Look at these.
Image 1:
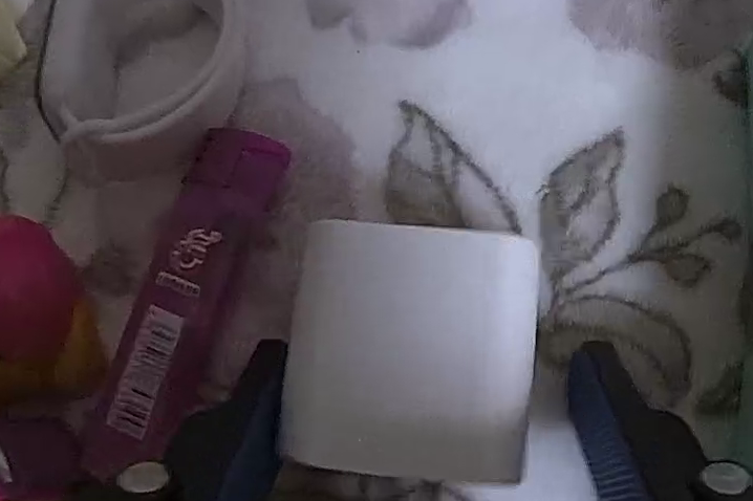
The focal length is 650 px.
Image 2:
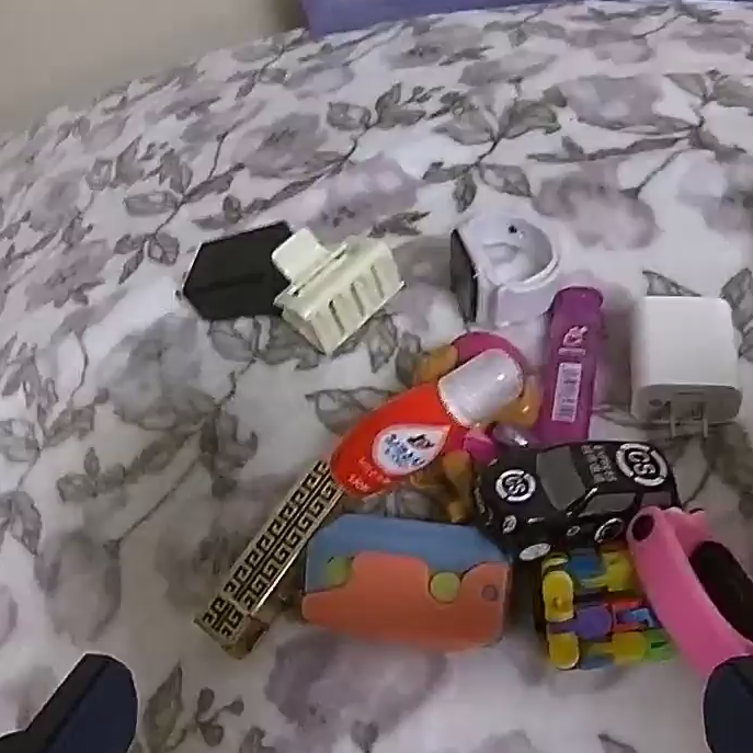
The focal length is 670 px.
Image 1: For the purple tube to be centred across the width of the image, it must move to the right.
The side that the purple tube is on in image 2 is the right.
